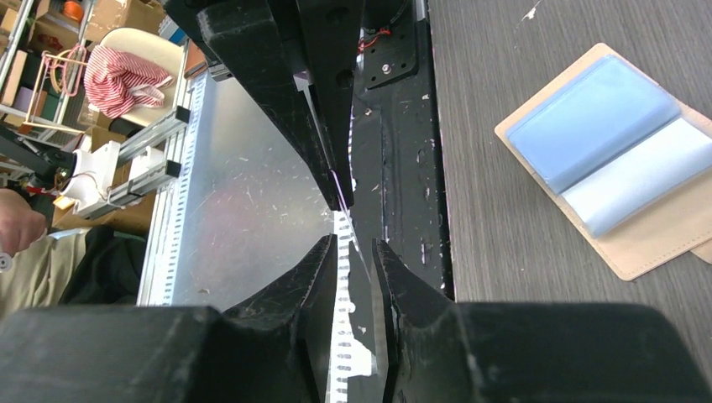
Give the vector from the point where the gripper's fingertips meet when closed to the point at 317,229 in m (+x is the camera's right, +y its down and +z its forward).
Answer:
(-0.044, 0.014, 0.277)

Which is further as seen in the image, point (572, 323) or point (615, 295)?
point (615, 295)

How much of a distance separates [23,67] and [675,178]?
4099mm

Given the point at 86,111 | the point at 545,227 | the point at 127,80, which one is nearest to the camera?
the point at 545,227

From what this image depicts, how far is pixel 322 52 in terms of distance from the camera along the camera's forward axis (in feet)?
0.430

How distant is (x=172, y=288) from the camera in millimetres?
588

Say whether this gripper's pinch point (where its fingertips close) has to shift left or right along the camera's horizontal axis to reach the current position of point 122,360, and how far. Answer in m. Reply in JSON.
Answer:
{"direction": "left", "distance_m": 0.017}

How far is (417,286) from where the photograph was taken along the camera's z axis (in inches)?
3.58

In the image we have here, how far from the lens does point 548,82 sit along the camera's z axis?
31.0 cm

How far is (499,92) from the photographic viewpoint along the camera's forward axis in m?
0.336

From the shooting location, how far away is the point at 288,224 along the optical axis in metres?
0.460

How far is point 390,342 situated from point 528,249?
245 millimetres

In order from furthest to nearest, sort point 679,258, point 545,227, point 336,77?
point 545,227, point 679,258, point 336,77

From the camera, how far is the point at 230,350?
4.4cm

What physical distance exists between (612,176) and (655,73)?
8.6cm

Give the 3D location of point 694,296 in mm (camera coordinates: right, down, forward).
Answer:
(208, 58, 222)

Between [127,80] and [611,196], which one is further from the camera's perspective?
[127,80]

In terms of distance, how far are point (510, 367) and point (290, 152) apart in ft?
1.580

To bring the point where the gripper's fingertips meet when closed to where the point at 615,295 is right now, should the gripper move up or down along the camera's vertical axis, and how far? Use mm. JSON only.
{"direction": "down", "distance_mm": 46}

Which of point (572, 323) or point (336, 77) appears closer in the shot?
point (572, 323)

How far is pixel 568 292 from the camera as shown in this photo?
0.263 metres

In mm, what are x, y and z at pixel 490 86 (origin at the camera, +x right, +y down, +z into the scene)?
(126, -111, 342)

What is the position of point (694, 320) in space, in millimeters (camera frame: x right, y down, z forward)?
(206, 72, 220)

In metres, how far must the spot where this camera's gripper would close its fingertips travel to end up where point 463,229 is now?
0.199

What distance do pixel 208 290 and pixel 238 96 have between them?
1.060 feet

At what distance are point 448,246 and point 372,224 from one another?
0.282ft

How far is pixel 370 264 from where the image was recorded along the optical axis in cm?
36.9
